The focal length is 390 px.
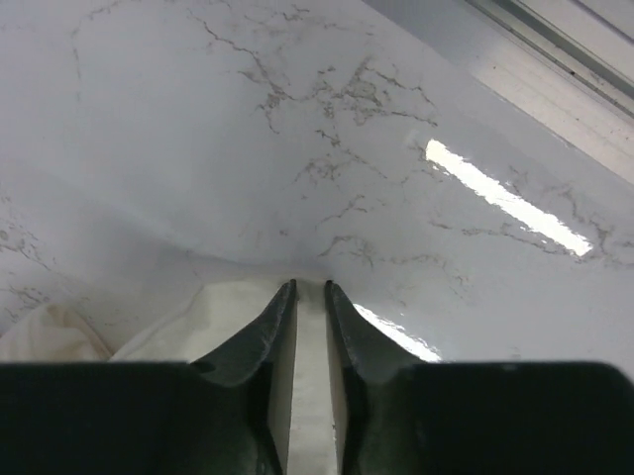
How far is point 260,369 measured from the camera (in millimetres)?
71

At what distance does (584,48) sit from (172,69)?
5.18 inches

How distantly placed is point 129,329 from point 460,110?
0.162 meters

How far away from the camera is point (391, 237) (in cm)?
14.2

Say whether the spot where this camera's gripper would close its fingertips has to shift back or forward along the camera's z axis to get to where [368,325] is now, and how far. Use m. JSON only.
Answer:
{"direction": "back", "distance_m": 0.049}

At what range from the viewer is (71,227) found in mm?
161

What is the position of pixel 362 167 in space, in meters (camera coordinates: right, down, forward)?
(0.016, -0.025, 0.135)

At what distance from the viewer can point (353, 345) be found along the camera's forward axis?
86mm

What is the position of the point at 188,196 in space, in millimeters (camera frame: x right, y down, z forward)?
(-49, -16, 148)

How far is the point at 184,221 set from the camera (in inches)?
5.99

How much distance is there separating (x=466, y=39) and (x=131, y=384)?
12.9 centimetres

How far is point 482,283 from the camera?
5.60 inches

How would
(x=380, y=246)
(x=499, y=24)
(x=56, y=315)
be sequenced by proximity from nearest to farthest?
(x=499, y=24)
(x=380, y=246)
(x=56, y=315)

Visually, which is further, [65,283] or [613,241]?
[65,283]

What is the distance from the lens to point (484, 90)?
0.122 m

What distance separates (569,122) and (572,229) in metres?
0.036

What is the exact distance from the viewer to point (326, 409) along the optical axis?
0.169 metres

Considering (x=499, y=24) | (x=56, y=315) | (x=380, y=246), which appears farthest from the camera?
(x=56, y=315)

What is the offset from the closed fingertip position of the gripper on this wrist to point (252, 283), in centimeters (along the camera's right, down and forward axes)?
(-2.4, -0.3, 0.8)

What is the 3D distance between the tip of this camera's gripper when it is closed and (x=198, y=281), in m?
0.048

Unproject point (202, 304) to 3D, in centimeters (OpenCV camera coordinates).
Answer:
(-4.7, 2.8, 16.2)

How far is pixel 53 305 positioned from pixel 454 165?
17.5 cm

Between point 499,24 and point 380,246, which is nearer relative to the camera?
point 499,24

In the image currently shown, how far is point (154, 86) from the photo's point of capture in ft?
0.448

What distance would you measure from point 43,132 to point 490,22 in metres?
0.164

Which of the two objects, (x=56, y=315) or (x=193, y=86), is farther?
(x=56, y=315)

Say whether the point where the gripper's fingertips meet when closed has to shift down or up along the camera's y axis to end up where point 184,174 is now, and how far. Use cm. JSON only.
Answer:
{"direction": "up", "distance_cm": 4.5}
